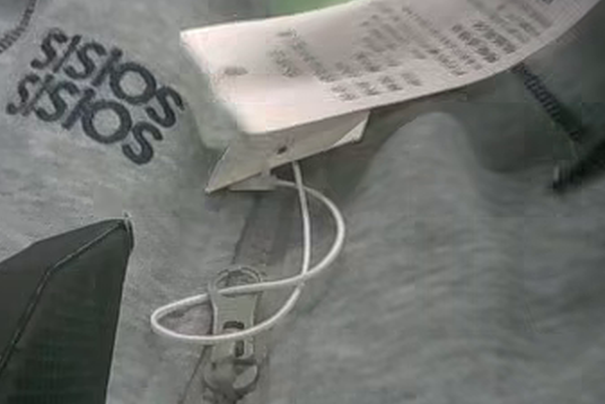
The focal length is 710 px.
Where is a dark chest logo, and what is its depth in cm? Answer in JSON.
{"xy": [94, 101], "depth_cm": 14.9}
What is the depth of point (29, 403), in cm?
6.7
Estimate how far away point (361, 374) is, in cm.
10.9
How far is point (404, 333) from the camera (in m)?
0.11
